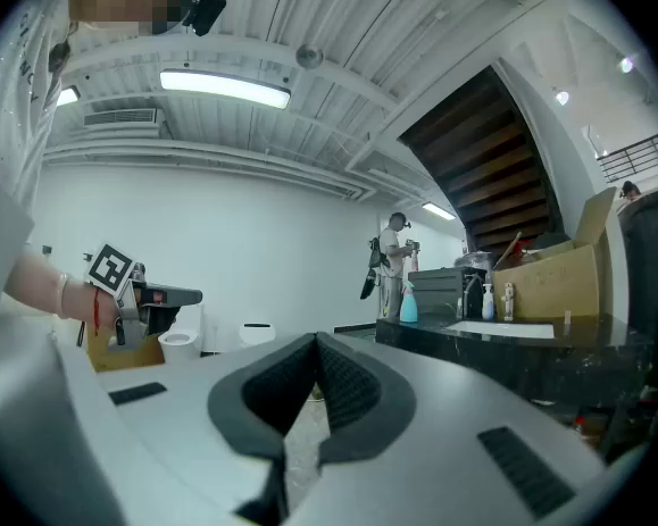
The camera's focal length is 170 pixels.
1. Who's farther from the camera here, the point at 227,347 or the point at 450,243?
the point at 450,243
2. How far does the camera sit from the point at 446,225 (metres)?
4.23m
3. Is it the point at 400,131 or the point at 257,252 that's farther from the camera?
the point at 257,252
